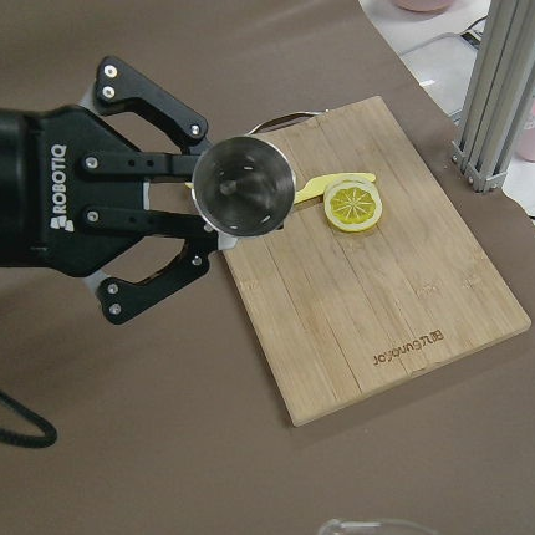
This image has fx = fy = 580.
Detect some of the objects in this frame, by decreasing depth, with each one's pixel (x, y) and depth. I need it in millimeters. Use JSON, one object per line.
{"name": "yellow knife", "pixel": [315, 187], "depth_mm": 603}
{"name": "lemon slice", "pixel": [351, 203], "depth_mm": 590}
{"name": "wooden cutting board", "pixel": [340, 319], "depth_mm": 536}

